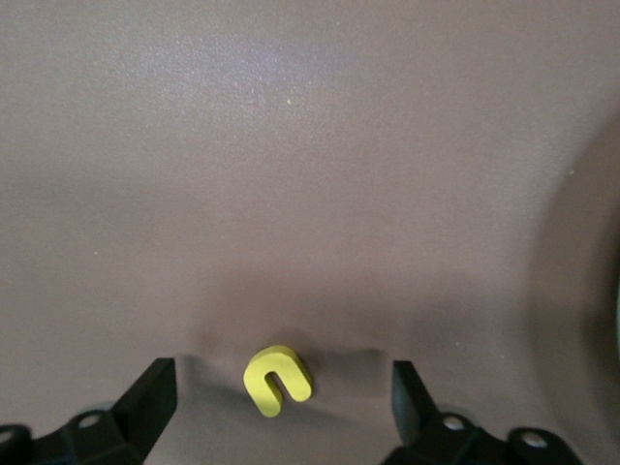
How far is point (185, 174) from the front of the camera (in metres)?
0.151

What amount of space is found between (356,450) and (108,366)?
0.369 ft

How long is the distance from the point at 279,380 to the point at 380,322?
1.92 inches

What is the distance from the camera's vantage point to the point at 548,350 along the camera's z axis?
0.150 meters

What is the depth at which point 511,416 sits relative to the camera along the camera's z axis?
0.503 feet

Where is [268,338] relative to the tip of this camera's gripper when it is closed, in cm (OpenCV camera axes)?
(-0.7, -1.6, -0.8)

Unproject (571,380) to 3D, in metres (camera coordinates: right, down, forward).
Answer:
(0.105, 0.059, 0.150)

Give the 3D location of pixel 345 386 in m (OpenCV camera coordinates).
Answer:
(0.014, 0.064, 0.156)

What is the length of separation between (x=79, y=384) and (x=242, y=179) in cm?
11.4

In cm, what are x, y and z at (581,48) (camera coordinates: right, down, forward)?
(10.2, -7.0, 14.1)

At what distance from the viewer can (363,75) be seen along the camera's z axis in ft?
0.476

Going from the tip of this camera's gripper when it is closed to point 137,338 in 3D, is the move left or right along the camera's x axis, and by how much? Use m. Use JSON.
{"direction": "left", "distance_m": 0.064}

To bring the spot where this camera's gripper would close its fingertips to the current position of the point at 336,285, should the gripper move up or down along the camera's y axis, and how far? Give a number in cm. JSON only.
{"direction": "up", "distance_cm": 3.9}

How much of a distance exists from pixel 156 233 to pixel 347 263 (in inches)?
3.12

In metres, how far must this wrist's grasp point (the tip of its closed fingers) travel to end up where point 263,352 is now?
0.019

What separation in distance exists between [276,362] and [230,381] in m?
0.025

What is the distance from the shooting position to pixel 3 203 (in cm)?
15.6

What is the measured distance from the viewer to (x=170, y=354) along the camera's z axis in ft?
0.519

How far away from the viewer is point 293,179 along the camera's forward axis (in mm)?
150

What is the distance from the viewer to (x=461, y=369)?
0.153 metres

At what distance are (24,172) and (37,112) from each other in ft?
0.083

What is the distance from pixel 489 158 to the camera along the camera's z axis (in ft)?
0.478
